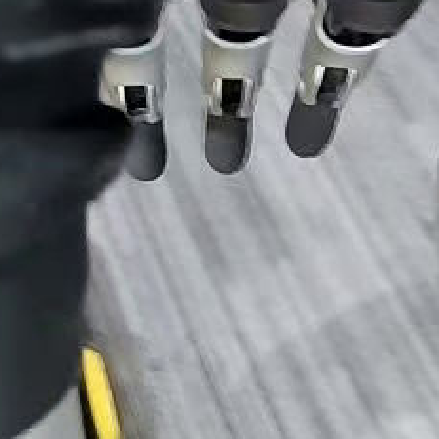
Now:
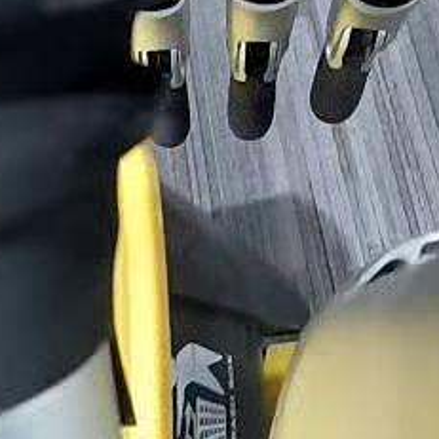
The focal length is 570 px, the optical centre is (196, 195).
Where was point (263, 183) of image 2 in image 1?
hidden
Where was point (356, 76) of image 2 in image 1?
on the gripper
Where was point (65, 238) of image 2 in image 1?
on the gripper
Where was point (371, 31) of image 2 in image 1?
on the gripper
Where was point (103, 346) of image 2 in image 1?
on the gripper
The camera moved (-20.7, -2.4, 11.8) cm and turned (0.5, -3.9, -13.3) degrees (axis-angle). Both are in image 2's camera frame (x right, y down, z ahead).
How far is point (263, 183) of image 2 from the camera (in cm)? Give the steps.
Same point in image 1: hidden, so can't triangulate
Depth by eye ≈ 68.9 cm
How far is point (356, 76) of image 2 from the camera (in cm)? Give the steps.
Same point in image 1: it moves with the camera, so can't triangulate
Depth by eye ≈ 14.8 cm
